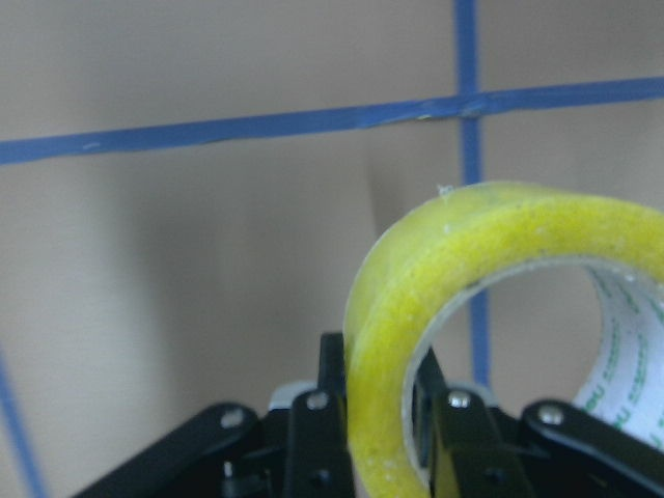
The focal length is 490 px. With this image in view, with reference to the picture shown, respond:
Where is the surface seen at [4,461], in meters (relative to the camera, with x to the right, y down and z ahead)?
(-0.170, 0.108, 0.243)

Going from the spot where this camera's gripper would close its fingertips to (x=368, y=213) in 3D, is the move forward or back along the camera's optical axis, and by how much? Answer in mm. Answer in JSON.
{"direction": "forward", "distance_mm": 67}

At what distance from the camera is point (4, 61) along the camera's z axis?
0.650ft

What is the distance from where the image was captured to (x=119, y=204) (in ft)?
0.709

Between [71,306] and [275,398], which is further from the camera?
[71,306]

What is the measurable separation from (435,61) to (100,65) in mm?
142

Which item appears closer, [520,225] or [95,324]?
[520,225]

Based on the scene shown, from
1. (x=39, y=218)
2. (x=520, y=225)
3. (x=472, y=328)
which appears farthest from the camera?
(x=472, y=328)

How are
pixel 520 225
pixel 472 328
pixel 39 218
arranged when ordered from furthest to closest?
pixel 472 328 > pixel 39 218 > pixel 520 225

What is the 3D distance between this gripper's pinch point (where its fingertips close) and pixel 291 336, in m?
0.087

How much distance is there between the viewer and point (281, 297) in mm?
233

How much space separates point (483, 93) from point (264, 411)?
0.611 feet

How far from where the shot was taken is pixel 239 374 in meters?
0.241

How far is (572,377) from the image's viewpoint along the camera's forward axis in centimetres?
25.7

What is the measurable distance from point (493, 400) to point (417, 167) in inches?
4.94

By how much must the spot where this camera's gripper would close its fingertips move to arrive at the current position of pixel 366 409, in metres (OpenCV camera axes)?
(-0.005, 0.003, -0.033)

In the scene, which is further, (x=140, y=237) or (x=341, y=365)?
(x=140, y=237)

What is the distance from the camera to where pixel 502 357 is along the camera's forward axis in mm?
250

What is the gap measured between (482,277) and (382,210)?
11.1cm

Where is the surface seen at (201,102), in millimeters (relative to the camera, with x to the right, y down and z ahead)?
(-60, -62, 209)

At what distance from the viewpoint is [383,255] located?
5.70 inches

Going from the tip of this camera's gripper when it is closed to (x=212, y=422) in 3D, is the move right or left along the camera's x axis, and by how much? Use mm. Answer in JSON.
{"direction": "left", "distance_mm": 39}

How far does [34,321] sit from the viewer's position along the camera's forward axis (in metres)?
0.227

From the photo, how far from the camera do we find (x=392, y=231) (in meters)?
0.159

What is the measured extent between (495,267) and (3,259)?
215 millimetres

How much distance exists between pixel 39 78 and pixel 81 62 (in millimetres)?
19

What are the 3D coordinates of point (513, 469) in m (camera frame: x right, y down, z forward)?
(0.029, 0.038, 0.082)
